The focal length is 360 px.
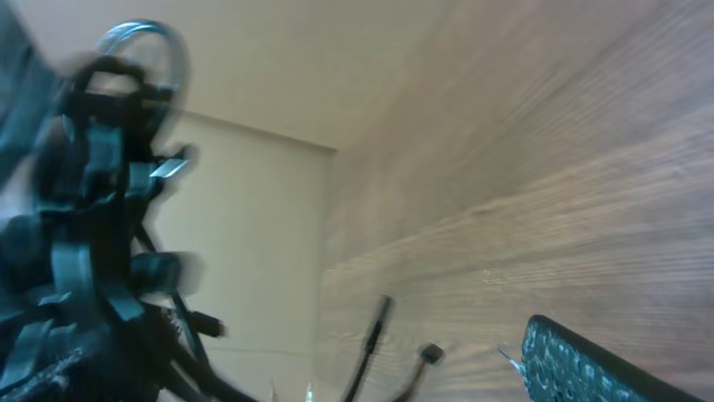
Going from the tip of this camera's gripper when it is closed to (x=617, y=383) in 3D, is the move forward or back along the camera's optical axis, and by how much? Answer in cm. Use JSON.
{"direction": "back", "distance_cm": 3.1}

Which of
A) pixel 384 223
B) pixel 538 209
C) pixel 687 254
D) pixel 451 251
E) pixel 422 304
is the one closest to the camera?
pixel 687 254

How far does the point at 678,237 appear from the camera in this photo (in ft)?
0.828

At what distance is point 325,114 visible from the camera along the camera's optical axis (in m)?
0.949

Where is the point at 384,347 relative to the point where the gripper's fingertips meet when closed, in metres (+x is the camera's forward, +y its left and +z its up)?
(0.523, -0.052, -0.219)

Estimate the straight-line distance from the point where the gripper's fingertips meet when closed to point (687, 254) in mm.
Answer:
275

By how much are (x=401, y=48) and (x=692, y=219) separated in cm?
58.4

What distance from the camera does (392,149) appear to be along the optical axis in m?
0.745

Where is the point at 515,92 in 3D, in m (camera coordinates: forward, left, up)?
(0.435, -0.195, 0.129)

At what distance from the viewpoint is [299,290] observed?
1.020 meters

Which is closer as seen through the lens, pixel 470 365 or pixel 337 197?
pixel 470 365

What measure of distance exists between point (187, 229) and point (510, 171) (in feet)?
2.742

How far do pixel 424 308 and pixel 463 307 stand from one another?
8.9 centimetres

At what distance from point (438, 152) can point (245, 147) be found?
0.670 m

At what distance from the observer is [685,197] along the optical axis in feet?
0.831

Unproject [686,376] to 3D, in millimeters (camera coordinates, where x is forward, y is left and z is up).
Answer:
(235, -217, -116)

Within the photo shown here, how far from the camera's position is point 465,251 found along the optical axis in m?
0.465

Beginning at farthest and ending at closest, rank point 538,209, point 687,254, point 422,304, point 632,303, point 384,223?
point 384,223
point 422,304
point 538,209
point 632,303
point 687,254

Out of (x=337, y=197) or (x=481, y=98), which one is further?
(x=337, y=197)

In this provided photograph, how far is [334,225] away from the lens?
40.12 inches

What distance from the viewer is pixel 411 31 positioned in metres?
0.680

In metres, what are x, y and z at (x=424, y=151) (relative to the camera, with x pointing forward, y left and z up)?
(0.616, -0.120, 0.081)

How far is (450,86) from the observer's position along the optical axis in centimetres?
57.8

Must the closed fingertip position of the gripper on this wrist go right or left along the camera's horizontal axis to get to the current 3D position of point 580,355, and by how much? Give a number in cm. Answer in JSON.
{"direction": "right", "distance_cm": 4.6}

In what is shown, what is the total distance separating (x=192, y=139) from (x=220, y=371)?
0.624m

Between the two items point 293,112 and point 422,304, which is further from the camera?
point 293,112
